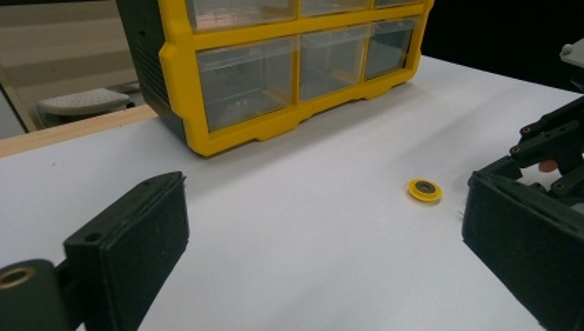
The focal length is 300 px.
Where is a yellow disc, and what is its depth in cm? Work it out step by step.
Position in the image: (424, 189)
Endpoints: (409, 191), (441, 191)
Size in the image = 441 - 409 = 32 px
Real size ~ 2.8 cm
Distance from the camera = focal length * real size / size in the image = 300 * 2.8 / 32 = 26.2 cm
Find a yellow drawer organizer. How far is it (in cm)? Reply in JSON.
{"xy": [248, 64], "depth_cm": 29.8}
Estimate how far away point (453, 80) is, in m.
0.516
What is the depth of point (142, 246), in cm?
6.8
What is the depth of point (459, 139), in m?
0.351
